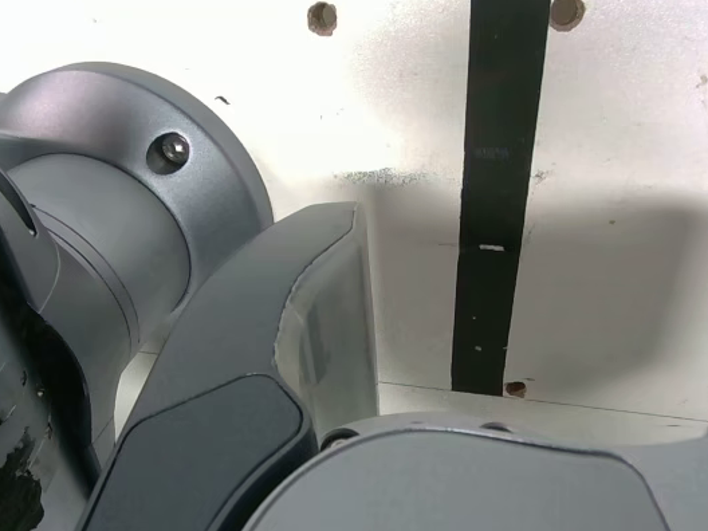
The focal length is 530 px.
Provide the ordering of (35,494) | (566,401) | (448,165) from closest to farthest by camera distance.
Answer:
1. (35,494)
2. (448,165)
3. (566,401)

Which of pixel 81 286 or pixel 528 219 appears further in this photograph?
pixel 528 219

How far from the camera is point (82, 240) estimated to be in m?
0.133

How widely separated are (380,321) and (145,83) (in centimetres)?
11.3

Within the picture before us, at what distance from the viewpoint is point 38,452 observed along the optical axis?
0.114 meters

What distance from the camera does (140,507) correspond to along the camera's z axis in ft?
0.201

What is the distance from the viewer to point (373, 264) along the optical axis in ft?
0.607

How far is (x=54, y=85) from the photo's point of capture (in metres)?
0.157

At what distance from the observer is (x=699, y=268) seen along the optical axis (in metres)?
0.160

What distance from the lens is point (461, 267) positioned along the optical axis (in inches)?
7.00

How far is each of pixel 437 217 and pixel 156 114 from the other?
0.092m

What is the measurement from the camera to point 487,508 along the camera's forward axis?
5.3 centimetres

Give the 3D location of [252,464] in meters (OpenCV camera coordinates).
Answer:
(-0.012, 0.024, 0.064)

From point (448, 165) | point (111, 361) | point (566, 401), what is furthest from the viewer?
point (566, 401)

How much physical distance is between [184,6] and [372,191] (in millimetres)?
77

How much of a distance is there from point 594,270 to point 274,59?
0.393 feet

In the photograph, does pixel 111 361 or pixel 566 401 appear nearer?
pixel 111 361

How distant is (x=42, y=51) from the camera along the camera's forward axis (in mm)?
166

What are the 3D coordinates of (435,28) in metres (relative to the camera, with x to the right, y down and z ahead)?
(0.022, -0.064, 0.139)

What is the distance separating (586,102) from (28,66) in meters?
0.174

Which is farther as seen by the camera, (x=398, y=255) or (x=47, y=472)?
(x=398, y=255)

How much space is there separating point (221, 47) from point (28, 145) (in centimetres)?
6.4

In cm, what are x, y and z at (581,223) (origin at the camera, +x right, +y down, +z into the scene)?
(7.0, -1.3, 16.0)
